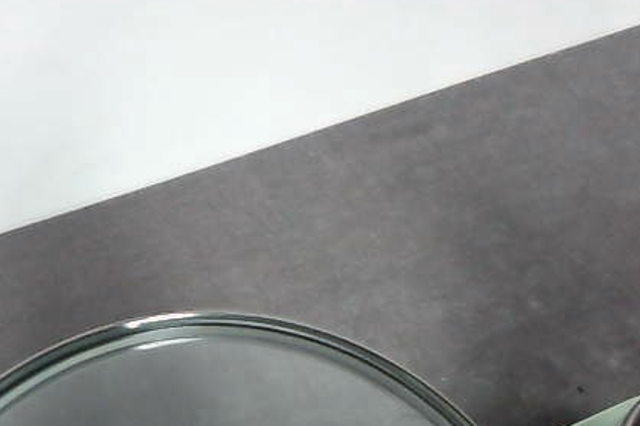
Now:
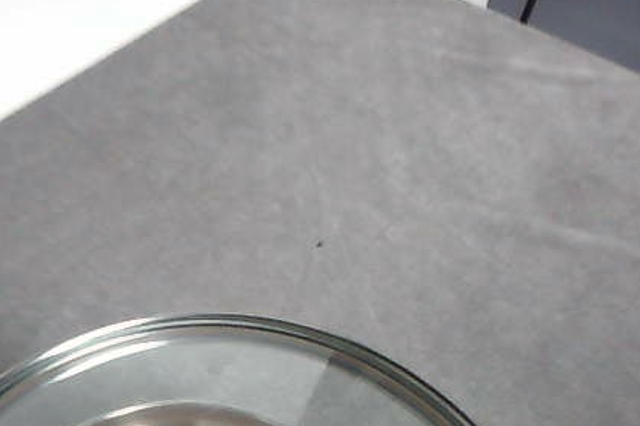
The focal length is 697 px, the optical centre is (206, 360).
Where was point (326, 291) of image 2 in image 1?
out of view
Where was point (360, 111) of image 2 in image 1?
out of view
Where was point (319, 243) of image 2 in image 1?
out of view
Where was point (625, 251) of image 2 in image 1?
out of view
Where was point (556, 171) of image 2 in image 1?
out of view
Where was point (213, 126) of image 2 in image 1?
out of view
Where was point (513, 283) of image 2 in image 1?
out of view
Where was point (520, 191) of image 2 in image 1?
out of view
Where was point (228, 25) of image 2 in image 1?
out of view
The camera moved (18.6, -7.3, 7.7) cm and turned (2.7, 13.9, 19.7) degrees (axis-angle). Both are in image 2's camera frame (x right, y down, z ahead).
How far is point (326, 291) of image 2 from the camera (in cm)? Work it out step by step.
Match in image 1: out of view, so can't triangulate
Depth by eye ~ 49.7 cm
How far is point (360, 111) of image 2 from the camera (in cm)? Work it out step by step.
Match in image 1: out of view, so can't triangulate
Depth by eye ~ 60.9 cm
